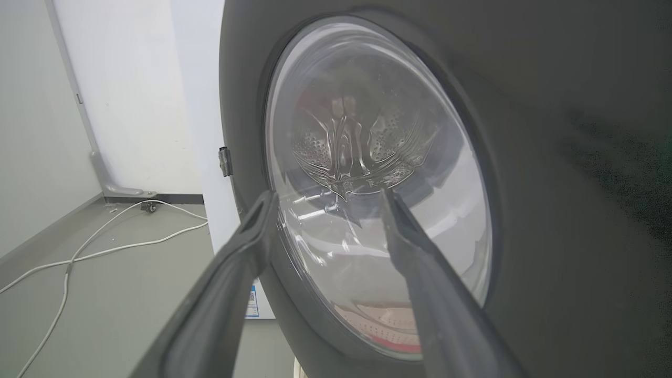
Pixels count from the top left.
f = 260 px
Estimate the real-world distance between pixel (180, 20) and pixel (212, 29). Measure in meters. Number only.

0.044

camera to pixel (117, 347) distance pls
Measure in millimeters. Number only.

574

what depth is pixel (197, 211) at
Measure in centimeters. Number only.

109.2

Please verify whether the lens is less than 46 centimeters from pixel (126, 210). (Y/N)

N

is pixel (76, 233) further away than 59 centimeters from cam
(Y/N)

Y

